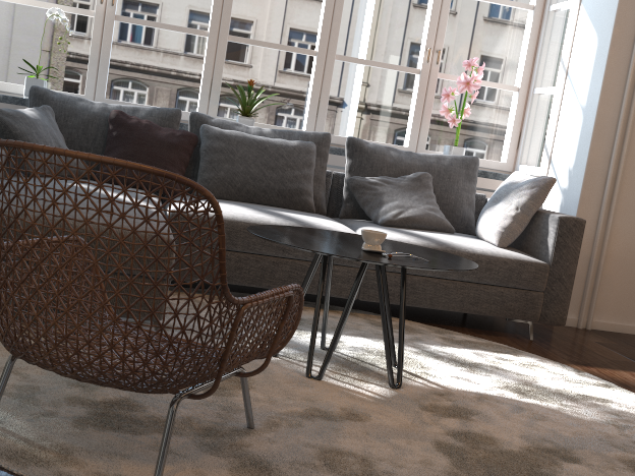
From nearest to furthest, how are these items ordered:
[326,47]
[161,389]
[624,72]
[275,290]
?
[161,389]
[275,290]
[624,72]
[326,47]

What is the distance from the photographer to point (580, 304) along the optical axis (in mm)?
5238

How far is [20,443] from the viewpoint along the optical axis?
209 centimetres

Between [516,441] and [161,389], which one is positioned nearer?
[161,389]

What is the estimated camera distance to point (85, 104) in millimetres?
4890

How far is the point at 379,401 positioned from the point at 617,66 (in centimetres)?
299

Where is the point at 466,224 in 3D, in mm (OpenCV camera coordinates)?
(866, -79, 5257)

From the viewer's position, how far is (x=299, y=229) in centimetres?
352

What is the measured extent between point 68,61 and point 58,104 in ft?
191

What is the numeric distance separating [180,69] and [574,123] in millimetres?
56182

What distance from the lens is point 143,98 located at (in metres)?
59.9

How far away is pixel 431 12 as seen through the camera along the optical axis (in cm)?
580

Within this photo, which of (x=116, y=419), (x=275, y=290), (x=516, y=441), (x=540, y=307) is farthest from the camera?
(x=540, y=307)

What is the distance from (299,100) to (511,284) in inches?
2161

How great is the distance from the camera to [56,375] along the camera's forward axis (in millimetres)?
2663

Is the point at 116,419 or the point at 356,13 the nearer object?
the point at 116,419

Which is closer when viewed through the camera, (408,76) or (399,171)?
(399,171)

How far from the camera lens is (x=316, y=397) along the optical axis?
9.44 ft

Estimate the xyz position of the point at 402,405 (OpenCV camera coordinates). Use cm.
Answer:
(28, 55, 295)

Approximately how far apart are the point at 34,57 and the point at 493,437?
60.8 metres

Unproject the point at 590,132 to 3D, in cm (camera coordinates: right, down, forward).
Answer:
(154, -59, 513)

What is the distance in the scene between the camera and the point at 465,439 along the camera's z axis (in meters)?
2.70

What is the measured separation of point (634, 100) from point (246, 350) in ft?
12.0
